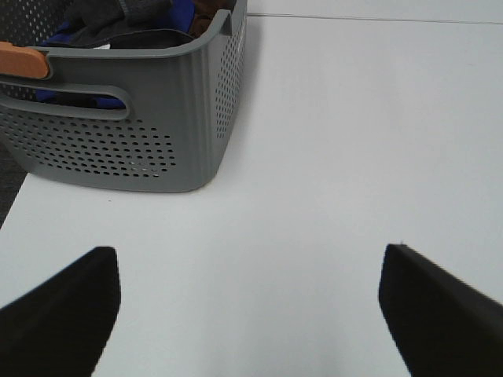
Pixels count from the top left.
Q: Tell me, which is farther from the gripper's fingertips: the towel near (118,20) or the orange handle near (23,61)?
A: The towel.
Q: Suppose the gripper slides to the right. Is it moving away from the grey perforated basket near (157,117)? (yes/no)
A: Yes.
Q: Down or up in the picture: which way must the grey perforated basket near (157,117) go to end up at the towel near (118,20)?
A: Up.
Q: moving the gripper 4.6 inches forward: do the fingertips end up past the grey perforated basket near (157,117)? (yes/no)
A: No.
